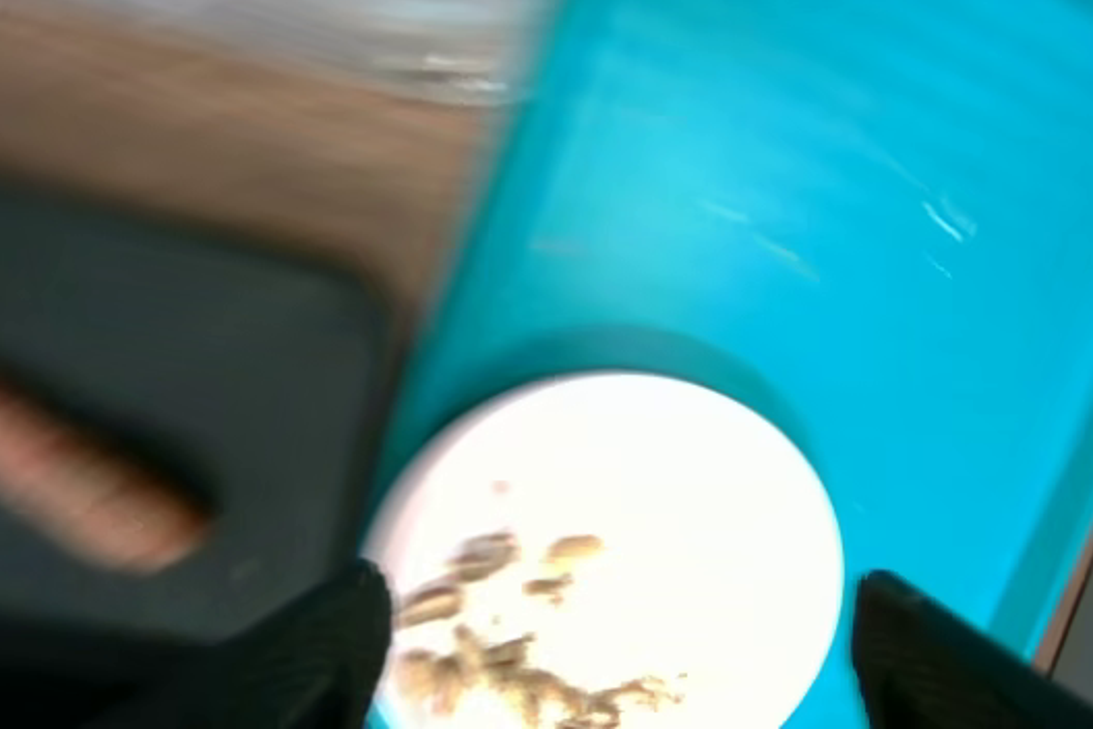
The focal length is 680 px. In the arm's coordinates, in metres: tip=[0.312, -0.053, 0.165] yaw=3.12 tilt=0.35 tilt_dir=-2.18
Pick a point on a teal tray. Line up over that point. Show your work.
Teal tray: at (866, 203)
Spot straight below the gripper: (535, 382)
Offset right in the picture ≈ 0.134 m
Offset up in the picture ≈ 0.067 m
Picture right, in the arm's axes = (cos(yaw), sin(yaw)) = (cos(3.12), sin(3.12)) = (-1.000, 0.022)
Picture up, in the arm's axes = (-sin(yaw), cos(yaw)) = (-0.022, -1.000)
Move = offset right × picture right + offset up × picture up = 0.134 × (-1.000, 0.022) + 0.067 × (-0.022, -1.000) = (-0.135, -0.064) m
Goal = tip + move = (0.312, -0.053) + (-0.135, -0.064) = (0.177, -0.117) m
Distance to move = √((-0.135)² + (-0.064)²) = 0.149 m
Already lined up (within 0.02 m)? 0.149 ≥ 0.02, so no
